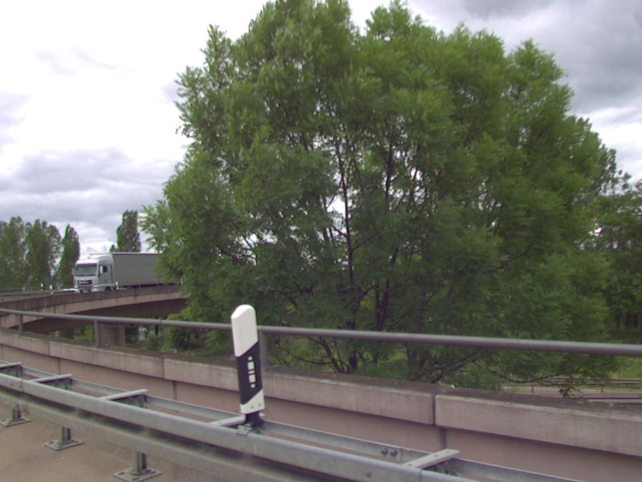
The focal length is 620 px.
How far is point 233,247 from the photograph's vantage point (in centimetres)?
730

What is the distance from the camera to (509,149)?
7.39 meters

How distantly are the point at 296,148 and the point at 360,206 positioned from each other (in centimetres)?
166

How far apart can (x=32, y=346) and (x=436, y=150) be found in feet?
19.7

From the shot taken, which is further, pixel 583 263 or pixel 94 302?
pixel 94 302

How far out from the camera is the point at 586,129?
9.83m

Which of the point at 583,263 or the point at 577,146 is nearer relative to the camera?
the point at 583,263

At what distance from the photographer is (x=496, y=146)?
742 cm

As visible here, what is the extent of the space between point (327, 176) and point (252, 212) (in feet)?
2.99

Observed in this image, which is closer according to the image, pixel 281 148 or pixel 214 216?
pixel 281 148

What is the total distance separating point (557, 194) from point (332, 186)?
10.9 feet

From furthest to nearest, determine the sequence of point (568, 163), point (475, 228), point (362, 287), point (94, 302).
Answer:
point (94, 302), point (568, 163), point (362, 287), point (475, 228)

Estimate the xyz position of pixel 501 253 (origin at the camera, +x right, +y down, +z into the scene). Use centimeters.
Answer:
(202, 14, 696)

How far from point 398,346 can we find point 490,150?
9.10 feet

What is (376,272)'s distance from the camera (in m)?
7.27

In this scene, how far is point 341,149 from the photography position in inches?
275

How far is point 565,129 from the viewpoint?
907 centimetres

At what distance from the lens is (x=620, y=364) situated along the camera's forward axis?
9022 millimetres

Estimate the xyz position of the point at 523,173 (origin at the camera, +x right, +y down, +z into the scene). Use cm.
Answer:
(259, -83, 802)

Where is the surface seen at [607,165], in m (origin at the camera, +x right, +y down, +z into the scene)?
(4.26, -1.07, 9.38)

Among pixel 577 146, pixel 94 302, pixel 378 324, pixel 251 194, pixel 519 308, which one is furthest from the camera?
pixel 94 302

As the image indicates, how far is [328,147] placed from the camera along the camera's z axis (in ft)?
23.7

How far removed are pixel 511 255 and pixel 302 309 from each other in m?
2.44
